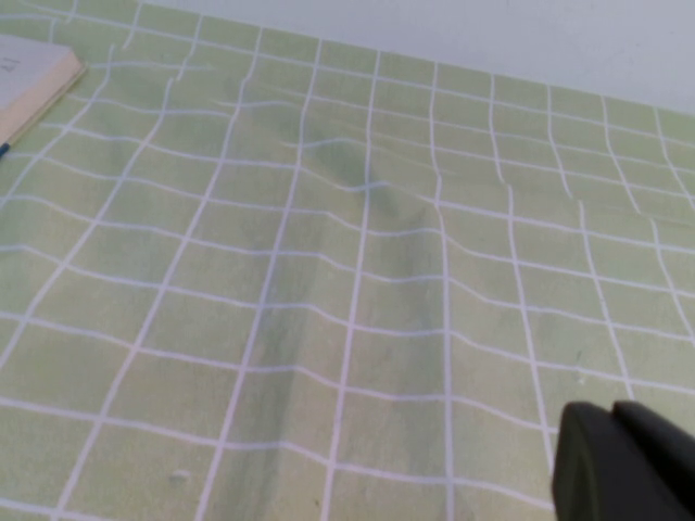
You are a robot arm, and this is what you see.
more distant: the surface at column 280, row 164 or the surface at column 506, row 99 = The surface at column 506, row 99.
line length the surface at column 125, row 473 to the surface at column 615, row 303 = 0.271 m.
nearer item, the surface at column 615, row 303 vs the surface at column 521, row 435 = The surface at column 521, row 435.
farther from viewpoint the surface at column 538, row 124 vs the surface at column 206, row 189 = The surface at column 538, row 124.
